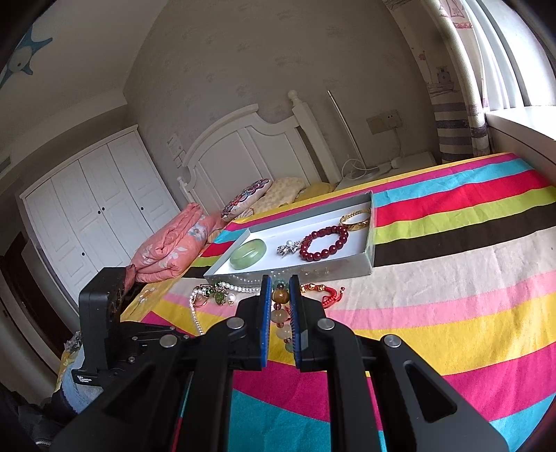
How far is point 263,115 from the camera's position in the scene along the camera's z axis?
1.209 meters

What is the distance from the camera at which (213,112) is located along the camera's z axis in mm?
1379

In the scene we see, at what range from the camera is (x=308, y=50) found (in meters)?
0.833

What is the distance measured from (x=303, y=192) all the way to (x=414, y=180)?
0.865 meters

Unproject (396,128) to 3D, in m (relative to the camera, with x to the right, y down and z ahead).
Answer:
(0.582, -0.509, 0.868)

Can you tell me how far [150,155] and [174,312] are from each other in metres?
2.496

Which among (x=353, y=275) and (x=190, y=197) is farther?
(x=190, y=197)

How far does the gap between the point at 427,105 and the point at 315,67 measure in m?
0.607

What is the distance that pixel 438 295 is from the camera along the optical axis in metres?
0.147

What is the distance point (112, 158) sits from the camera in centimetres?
179.0

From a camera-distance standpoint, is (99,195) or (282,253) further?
(99,195)

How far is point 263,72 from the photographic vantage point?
1.027 metres

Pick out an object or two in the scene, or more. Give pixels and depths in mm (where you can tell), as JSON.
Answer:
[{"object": "white wardrobe", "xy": [94, 202]}, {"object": "folded pink quilt", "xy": [170, 247], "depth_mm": 1154}, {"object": "boldly striped cover", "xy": [452, 313], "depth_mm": 124}, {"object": "embroidered pillow", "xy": [247, 198], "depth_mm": 1161}]

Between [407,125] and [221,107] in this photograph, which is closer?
[407,125]

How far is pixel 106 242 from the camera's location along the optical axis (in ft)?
5.588

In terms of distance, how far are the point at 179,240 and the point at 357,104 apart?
1.267 m

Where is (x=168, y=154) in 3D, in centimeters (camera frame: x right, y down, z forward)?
(-118.0, -80.0, 196.0)

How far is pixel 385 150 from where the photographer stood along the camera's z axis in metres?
0.960
